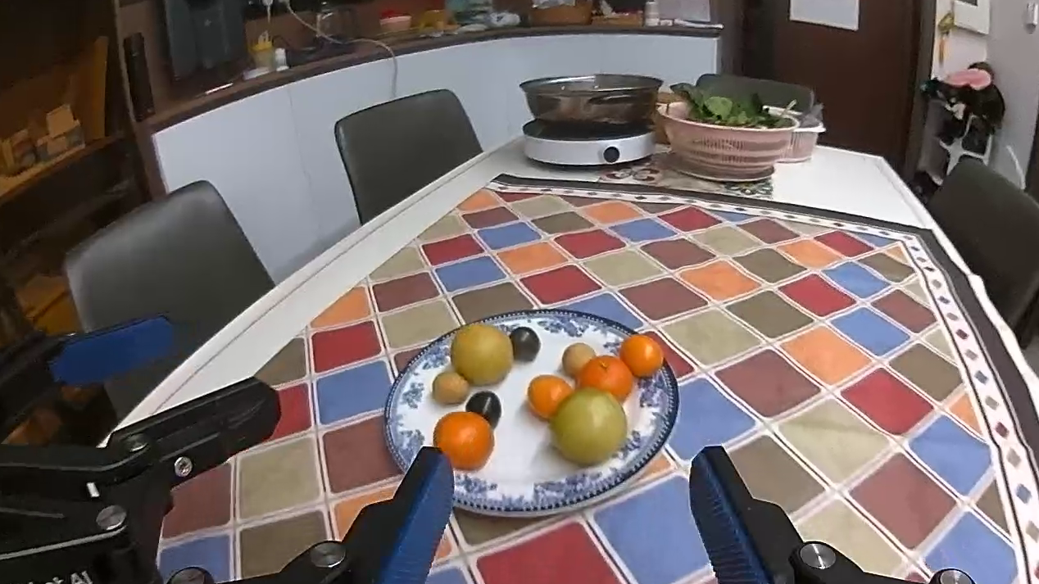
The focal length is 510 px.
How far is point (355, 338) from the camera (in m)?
0.461
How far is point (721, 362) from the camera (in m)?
0.410
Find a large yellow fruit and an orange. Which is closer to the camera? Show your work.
Large yellow fruit: at (479, 350), depth ≈ 37.3 cm
Orange: at (465, 438), depth ≈ 30.9 cm
Compare the depths: 30.9 < 37.3
Closer: orange
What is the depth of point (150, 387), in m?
0.621
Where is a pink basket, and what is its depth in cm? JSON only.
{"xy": [734, 154], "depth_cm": 73.6}
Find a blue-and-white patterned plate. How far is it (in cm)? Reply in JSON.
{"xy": [524, 475], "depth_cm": 31.5}
